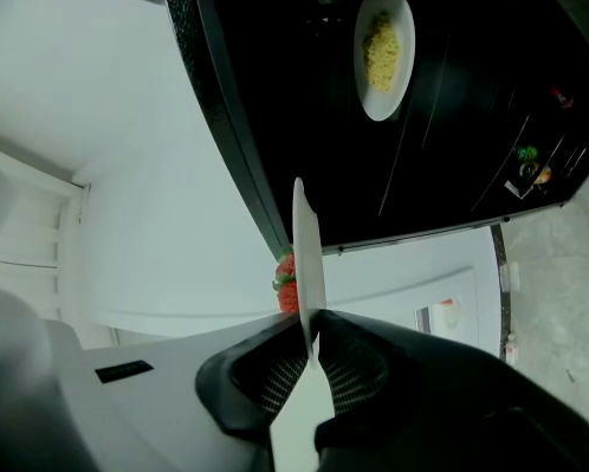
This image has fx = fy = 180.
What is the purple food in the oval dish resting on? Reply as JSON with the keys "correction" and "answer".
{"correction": "The food in the oval dish is yellow, not purple.", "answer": "The dish is resting on a black surface."}

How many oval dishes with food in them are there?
Just one.

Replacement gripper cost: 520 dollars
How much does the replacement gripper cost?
The replacement gripper costs 520 dollars.

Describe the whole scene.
A dark gripper at the bottom of the view has a thin, pale object between its jaws, with red, strawberry-like items just behind it. Above is a black surface holding an oval white dish of yellow food, with a few small colourful items off to the right. Large white surfaces fill much of the left side, and a grey floor shows at the right edge.

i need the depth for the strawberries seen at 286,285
about 134 millimeters

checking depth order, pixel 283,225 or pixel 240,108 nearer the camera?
pixel 240,108

